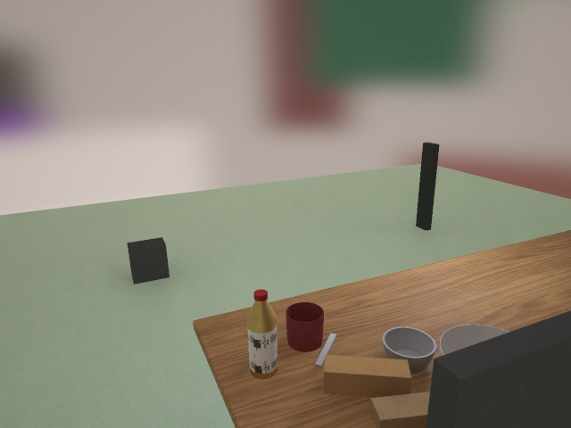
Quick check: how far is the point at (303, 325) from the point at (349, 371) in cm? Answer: 16.8
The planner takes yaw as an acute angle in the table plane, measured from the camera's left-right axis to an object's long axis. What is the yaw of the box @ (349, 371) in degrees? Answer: 7
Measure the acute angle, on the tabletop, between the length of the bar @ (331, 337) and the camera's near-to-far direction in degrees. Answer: 22
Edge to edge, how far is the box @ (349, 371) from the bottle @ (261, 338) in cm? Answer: 10.9
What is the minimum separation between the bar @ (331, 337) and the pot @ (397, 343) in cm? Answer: 12.7
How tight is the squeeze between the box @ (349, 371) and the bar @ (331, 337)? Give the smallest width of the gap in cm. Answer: 2.2
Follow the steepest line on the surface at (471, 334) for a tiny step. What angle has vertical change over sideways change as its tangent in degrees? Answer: 85
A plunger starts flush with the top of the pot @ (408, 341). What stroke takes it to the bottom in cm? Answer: 5.2
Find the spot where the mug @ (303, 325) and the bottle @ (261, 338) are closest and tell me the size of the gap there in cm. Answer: 6.7
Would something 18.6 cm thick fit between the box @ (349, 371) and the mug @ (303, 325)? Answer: No
